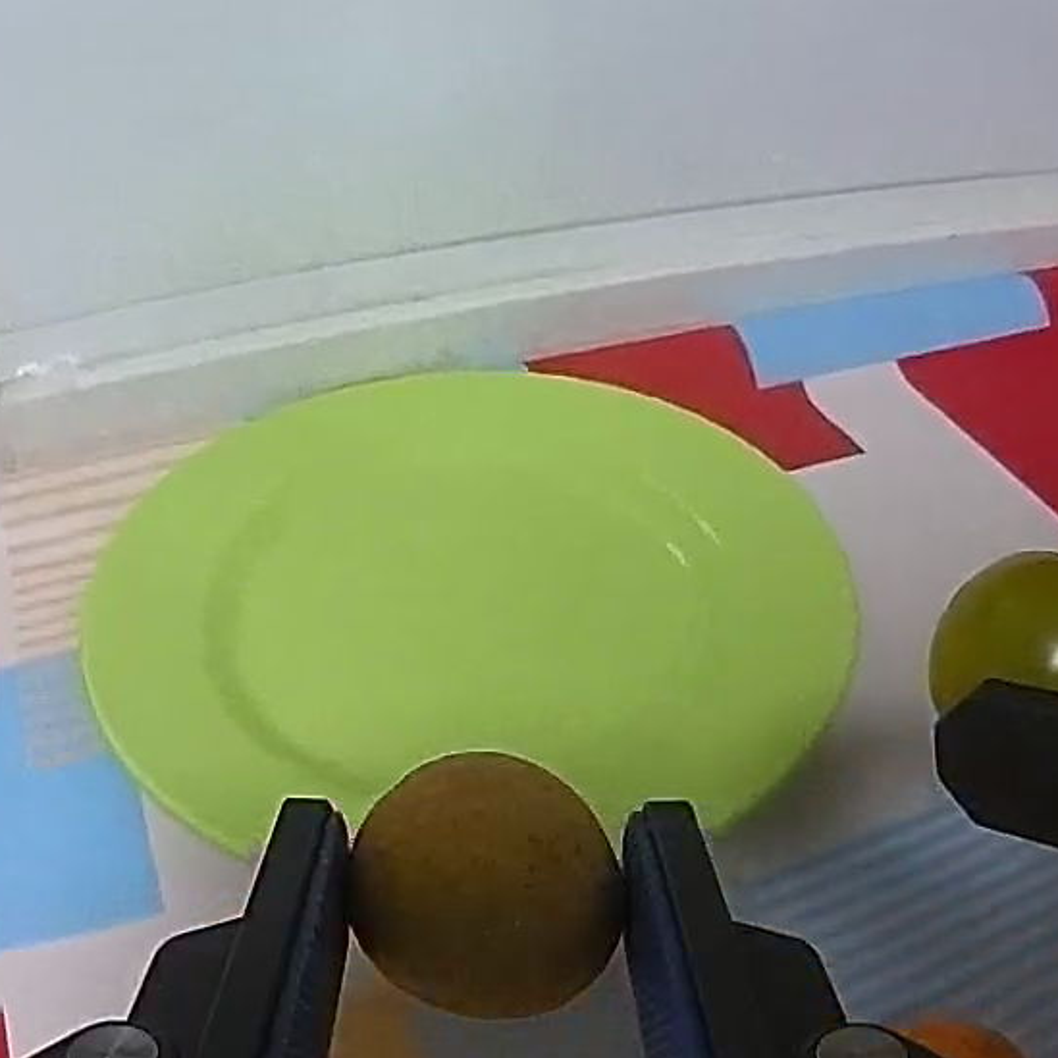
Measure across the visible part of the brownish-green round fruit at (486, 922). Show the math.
Real size ≈ 2.7 cm
Edge pixels: (486, 752), (486, 1020)
Apparent size = 1020 − 752 = 268 px
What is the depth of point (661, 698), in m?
0.31
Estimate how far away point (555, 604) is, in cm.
34.3
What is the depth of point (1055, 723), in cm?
11.5
